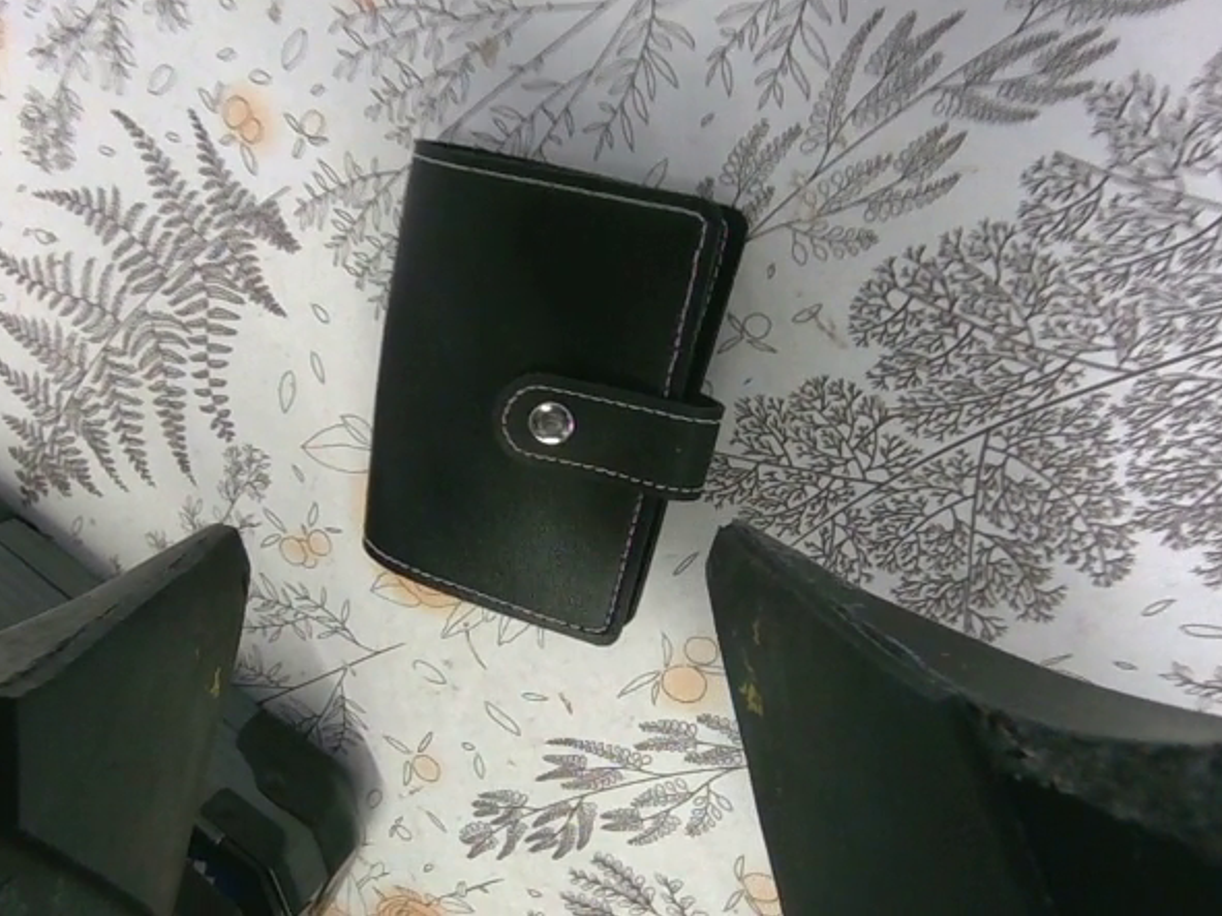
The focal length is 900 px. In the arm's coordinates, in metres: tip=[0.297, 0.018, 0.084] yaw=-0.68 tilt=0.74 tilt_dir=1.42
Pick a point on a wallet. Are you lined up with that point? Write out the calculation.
Wallet: pixel (546, 418)
Spot straight below the gripper: (580, 462)
Offset right in the image: about -0.007 m
Offset up in the image: about 0.010 m
Image right, in the arm's axes = (cos(yaw), sin(yaw)) = (cos(-0.68), sin(-0.68)) = (0.778, -0.629)
Image up, in the arm's axes = (-sin(yaw), cos(yaw)) = (0.629, 0.778)
Move = offset right * image right + offset up * image up = -0.007 * (0.778, -0.629) + 0.010 * (0.629, 0.778) = (0.001, 0.012) m
Goal = tip + move = (0.297, 0.018) + (0.001, 0.012) = (0.298, 0.030) m
Distance to move = sqrt(0.001^2 + 0.012^2) = 0.012 m
Lined up (within 0.02 m)? 0.012 < 0.02, so yes
